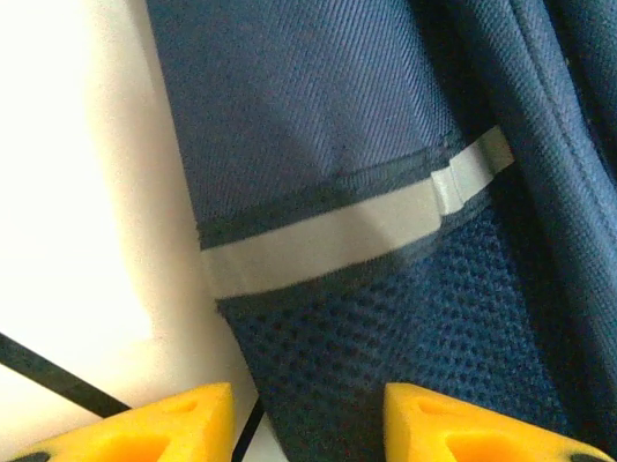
Q1. Compute the depth of point (95, 71) in camera coordinates. [cm]
A1. 8.9

Q2. What distance separates point (109, 75) from the camera (cm)?
A2. 9.1

Q3. how far away is point (80, 28) from point (95, 71)
[cm]
A3. 0.8

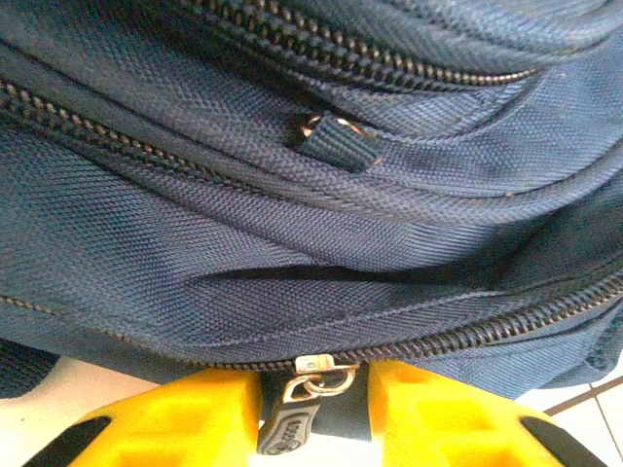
Q4. Compute the depth of point (160, 326) in camera coordinates. [cm]
A4. 6.8

Q5. What distance separates point (231, 223) from the camera (cm)?
A5. 6.8

Q6. how far away is point (547, 122) from point (268, 296)
[cm]
A6. 6.4

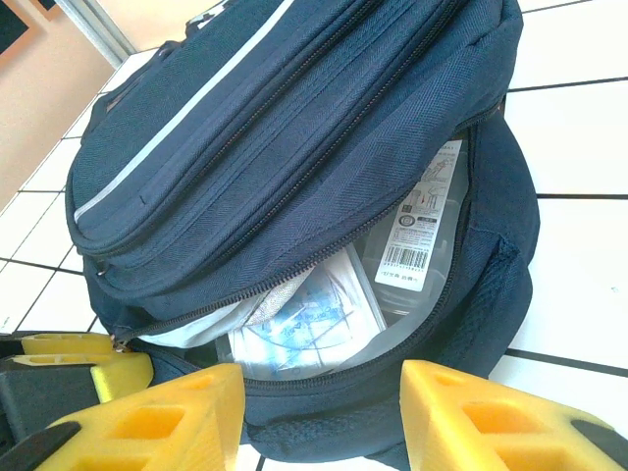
Q7. Compute the depth of point (168, 16) in camera coordinates. [cm]
A7. 61.1

Q8. What distance separates point (115, 319) from the camera (cm)?
A8. 21.4

Q9. how far away is point (189, 406) from point (361, 117)
[cm]
A9. 12.5

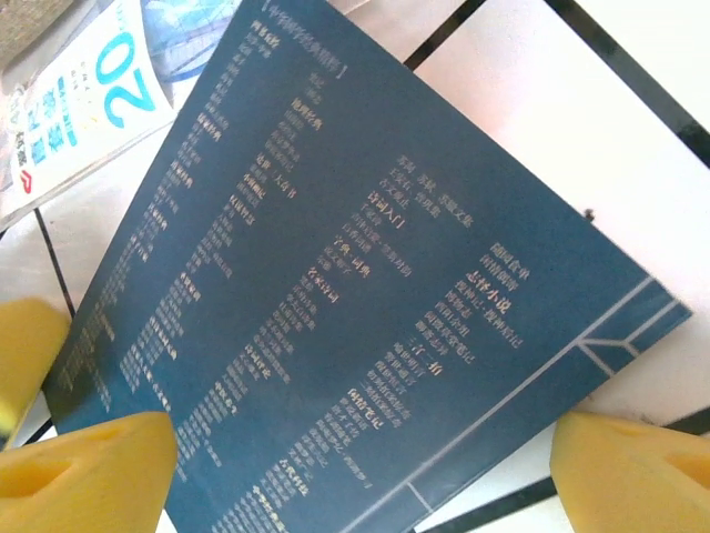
Q10. Compute the depth of point (325, 49) in camera coordinates. [cm]
A10. 10.7

Q11. What distance separates point (419, 238) from the camera (cm)?
A11. 9.6

Q12. how far away is point (291, 329) from point (171, 366)
[cm]
A12. 5.0

